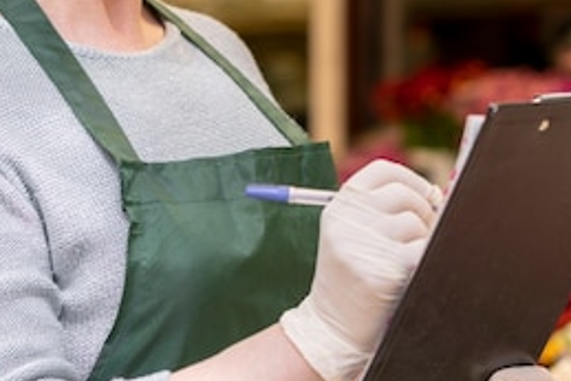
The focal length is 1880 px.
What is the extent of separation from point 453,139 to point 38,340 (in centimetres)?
367

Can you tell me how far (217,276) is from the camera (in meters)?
1.66

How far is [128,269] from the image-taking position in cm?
161

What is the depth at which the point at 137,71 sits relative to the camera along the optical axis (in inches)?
69.1

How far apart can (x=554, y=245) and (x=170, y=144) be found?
420mm

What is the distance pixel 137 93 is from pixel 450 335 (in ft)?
1.52

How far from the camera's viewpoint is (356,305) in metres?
1.38

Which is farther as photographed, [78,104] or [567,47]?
[567,47]

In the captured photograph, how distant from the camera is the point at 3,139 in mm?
1572

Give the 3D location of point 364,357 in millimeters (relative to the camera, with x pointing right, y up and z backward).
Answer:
(59, -125, -1408)

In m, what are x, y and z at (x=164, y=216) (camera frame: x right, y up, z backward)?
(-0.10, -0.02, -1.62)

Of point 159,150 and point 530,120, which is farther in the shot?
point 159,150

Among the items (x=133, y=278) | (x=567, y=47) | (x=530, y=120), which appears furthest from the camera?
(x=567, y=47)

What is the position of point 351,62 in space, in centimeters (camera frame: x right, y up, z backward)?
(23, 44, -644)

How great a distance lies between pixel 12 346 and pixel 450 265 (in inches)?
13.8

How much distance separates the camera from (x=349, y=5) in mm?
6398

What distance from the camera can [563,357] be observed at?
275cm

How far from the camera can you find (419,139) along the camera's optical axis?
17.0 ft

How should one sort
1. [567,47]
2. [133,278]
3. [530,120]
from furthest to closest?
[567,47] → [133,278] → [530,120]

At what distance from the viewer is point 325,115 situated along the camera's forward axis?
6.53 m

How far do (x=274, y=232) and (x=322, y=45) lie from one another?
4.81 meters

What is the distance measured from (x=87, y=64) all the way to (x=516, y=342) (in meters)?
0.49
